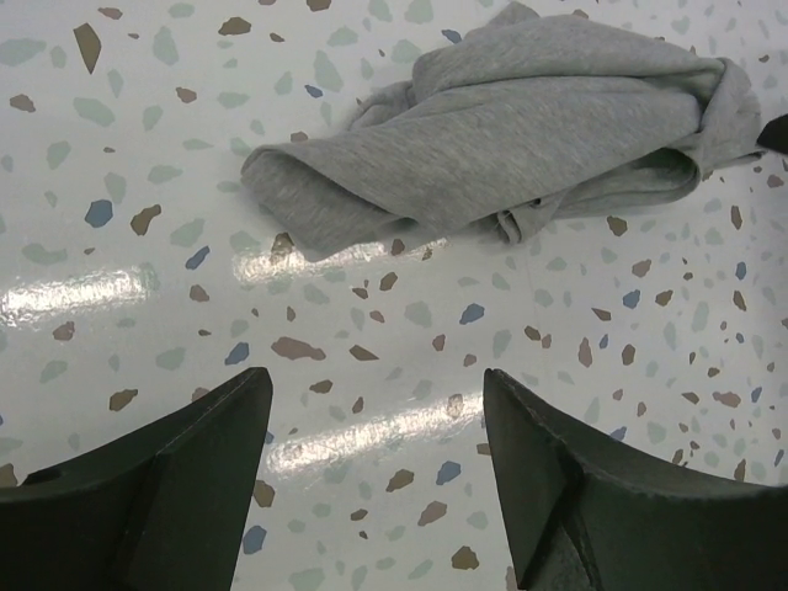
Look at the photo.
> What is the depth gap between the gripper fingertips and the grey cloth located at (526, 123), along the approach direction only?
16.8cm
> In this wrist-cam shot, is the grey cloth right of the fingers? Return a boolean.
true
